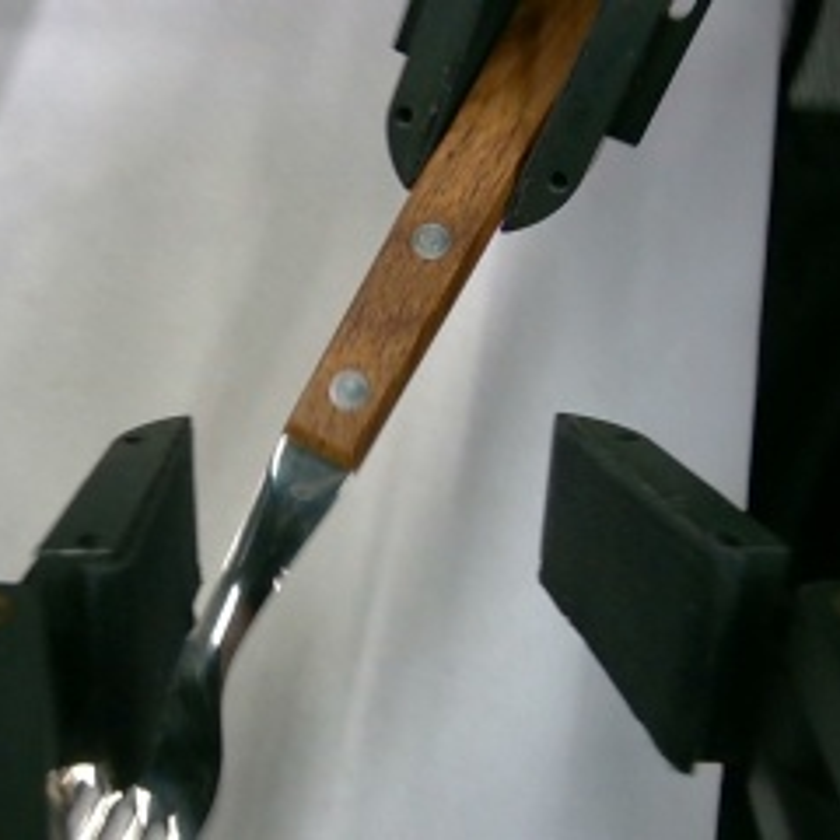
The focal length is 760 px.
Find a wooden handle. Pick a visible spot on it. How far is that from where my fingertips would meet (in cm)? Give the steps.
Where the fingertips would meet: at (375, 471), depth ≈ 11.4 cm
Wooden handle: at (467, 180), depth ≈ 11.7 cm
Ahead = object depth - fingertip depth = 11.7 - 11.4 = 0.3 cm
Right of the fingertips ≈ 1.5 cm
Down from the fingertips ≈ -4.5 cm
Distance = √(ahead² + right² + down²) = √(0.3² + 1.5² + (-4.5)²) = 4.8 cm
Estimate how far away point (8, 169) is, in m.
0.22
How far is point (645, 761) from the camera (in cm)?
16.1
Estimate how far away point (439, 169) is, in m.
0.12
